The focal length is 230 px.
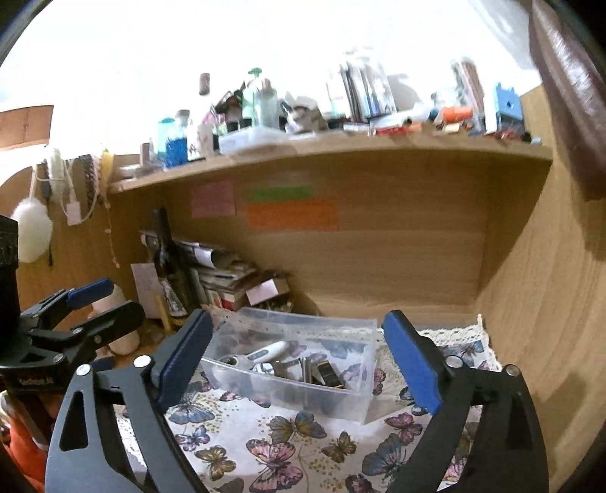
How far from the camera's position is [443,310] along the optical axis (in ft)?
1.43

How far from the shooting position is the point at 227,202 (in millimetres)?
542

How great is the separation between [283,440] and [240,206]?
0.48m

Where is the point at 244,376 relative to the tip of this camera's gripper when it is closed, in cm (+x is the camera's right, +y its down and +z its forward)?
(-7.4, 13.4, 15.4)

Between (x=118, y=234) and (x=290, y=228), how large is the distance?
41.6 cm

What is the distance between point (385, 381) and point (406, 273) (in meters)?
0.23

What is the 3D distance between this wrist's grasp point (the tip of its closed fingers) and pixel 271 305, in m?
0.38

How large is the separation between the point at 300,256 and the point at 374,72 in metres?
0.42

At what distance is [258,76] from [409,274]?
520mm

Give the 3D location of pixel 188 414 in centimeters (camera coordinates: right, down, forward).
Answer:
(-16.7, 24.9, 26.5)

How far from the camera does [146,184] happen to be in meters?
0.33

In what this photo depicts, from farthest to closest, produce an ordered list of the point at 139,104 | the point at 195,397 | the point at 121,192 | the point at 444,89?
1. the point at 139,104
2. the point at 121,192
3. the point at 195,397
4. the point at 444,89

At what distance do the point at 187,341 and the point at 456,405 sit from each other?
0.10 m

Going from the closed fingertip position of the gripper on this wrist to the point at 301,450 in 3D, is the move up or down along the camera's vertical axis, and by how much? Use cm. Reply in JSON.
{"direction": "down", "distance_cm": 21.4}

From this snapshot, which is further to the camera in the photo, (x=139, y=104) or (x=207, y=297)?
(x=139, y=104)

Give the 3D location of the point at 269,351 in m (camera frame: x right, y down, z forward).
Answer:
(-0.050, 0.180, 0.393)

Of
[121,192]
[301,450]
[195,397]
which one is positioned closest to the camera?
[301,450]

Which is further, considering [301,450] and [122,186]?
[122,186]

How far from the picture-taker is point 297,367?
1.226 feet

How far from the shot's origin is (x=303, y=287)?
53.9 cm

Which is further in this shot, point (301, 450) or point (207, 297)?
point (207, 297)

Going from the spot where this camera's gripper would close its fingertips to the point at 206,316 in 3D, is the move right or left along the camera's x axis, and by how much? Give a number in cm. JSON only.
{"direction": "left", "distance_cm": 4.6}

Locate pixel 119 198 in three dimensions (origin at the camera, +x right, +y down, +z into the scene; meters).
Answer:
(-0.422, -0.126, 0.426)

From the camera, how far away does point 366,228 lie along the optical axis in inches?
17.83

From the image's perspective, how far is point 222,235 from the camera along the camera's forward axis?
574 mm

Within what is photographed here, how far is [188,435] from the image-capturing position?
0.743 feet

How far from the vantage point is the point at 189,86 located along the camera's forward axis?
49.8 centimetres
